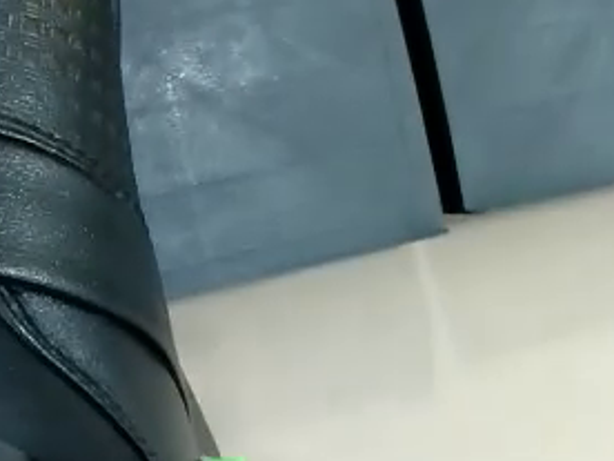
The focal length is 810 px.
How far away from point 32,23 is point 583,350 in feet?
1.126

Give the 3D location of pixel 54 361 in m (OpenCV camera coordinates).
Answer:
(-0.034, 0.018, 0.106)

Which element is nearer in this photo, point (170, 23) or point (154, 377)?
point (154, 377)

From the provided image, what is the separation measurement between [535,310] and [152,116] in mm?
213

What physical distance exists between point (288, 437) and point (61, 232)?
0.273 meters

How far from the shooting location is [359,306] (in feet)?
1.270

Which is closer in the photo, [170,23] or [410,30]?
[170,23]

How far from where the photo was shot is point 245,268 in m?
0.319

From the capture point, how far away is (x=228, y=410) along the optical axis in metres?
0.367

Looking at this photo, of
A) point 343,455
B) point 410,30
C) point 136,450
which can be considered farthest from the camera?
point 343,455

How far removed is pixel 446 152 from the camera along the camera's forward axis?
345 mm

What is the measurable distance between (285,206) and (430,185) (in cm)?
6.1

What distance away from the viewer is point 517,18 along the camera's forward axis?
1.121 ft

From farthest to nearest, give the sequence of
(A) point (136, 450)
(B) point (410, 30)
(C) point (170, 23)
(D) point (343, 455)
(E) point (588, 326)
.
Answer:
1. (E) point (588, 326)
2. (D) point (343, 455)
3. (B) point (410, 30)
4. (C) point (170, 23)
5. (A) point (136, 450)

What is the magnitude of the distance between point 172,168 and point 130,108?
0.095ft

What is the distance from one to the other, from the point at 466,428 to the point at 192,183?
0.590ft

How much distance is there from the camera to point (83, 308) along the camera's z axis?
0.114 metres

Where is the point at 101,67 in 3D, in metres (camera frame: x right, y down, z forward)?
(-0.035, -0.029, 0.137)

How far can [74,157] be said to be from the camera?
0.407 ft

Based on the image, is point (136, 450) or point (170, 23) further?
point (170, 23)

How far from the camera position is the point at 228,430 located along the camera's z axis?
365 millimetres

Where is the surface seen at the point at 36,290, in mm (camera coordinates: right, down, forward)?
(-38, 8, 109)

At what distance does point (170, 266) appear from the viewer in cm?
31.3
